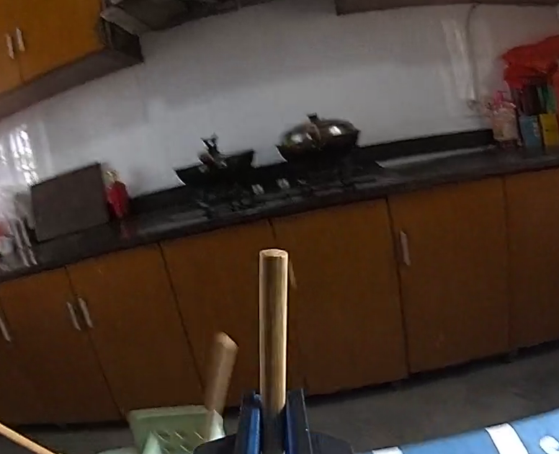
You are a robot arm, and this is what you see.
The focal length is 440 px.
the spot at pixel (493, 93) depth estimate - 1.811 meters.
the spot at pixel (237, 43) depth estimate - 1.840 meters.
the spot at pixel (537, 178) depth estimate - 1.325 meters.
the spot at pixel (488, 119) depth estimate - 1.838 meters.
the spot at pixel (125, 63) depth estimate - 1.802 meters.
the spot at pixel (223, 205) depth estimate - 1.545 meters.
